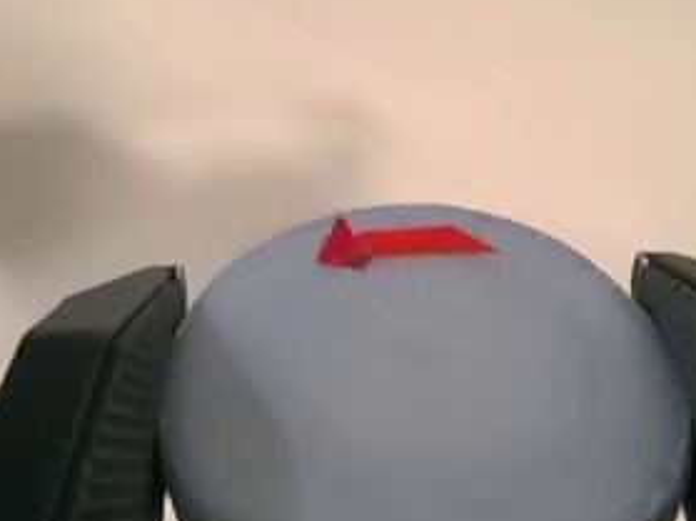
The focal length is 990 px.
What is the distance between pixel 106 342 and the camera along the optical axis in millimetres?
75

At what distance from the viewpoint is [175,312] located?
95 millimetres

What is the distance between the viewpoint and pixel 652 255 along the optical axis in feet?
0.33

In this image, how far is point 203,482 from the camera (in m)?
0.08

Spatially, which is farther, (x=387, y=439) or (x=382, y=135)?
(x=382, y=135)

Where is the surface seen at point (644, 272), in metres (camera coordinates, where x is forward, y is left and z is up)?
(0.100, -0.030, -0.001)

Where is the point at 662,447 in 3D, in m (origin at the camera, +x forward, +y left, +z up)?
(0.082, -0.026, -0.015)

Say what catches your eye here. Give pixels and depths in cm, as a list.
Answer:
- lid (422, 457): 7.9 cm

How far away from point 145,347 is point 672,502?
0.147 ft

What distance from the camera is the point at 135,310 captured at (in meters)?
0.08

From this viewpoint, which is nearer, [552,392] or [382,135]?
[552,392]

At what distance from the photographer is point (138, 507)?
0.08m

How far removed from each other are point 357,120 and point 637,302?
0.892 feet

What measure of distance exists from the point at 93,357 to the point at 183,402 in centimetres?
1.4

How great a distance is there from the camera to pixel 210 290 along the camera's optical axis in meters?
0.10

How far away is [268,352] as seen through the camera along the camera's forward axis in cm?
8.9
